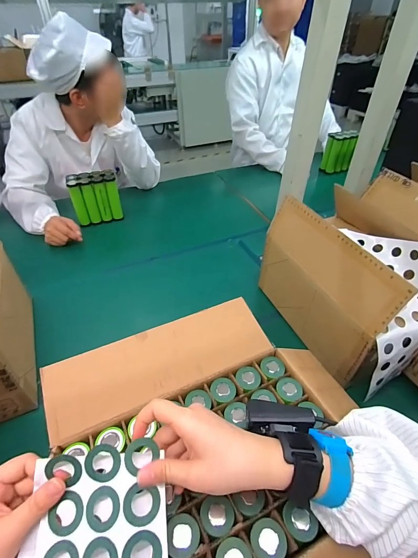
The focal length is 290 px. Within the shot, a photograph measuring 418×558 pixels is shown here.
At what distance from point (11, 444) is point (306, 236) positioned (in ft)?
2.007

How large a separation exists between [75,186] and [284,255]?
2.045ft

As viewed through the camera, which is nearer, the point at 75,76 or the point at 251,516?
the point at 251,516

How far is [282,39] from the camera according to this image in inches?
43.91

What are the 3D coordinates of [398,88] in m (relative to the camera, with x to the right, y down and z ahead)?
(0.377, -0.379, 0.584)

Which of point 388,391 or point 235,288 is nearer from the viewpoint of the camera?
point 388,391

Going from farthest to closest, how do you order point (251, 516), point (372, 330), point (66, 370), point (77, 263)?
point (77, 263), point (372, 330), point (66, 370), point (251, 516)

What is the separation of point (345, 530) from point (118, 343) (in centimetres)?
30.7

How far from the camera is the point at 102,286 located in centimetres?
72.9

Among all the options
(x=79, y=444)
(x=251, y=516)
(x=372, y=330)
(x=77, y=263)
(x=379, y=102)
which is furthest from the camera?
(x=77, y=263)

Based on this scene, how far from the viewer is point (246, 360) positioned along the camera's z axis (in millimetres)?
403

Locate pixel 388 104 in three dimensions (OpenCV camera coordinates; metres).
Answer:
(0.368, -0.357, 0.603)

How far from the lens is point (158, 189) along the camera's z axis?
1.130 metres

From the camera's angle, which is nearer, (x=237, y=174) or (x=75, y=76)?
(x=75, y=76)

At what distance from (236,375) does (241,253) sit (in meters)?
0.484

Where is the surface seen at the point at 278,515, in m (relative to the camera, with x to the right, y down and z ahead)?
(0.067, 0.228, 0.284)

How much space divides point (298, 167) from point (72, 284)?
1.889 ft

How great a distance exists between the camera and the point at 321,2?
441mm

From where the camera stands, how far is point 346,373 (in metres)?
0.509

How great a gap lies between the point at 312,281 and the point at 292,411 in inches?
10.86

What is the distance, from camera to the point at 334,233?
48.6 centimetres

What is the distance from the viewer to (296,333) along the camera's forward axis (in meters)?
0.623

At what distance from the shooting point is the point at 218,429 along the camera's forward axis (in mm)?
261
